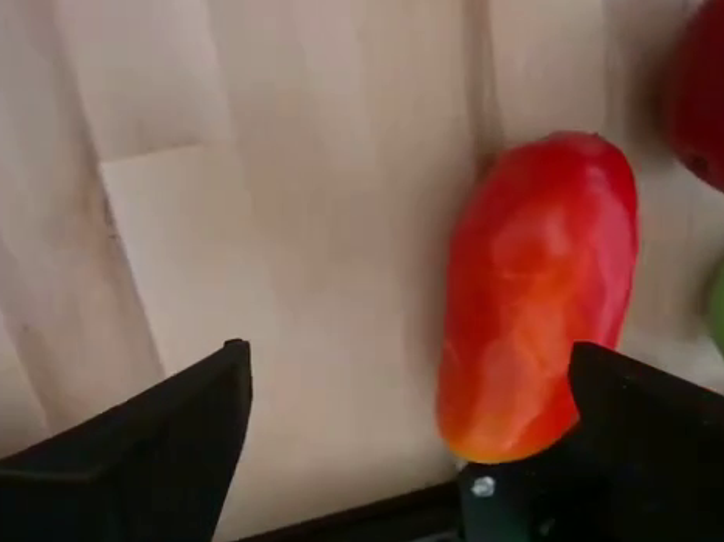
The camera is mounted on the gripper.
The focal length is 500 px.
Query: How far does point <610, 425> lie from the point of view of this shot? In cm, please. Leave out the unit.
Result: 9.1
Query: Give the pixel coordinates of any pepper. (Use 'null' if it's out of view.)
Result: <538, 295>
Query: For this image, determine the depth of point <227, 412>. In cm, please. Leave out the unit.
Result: 8.9
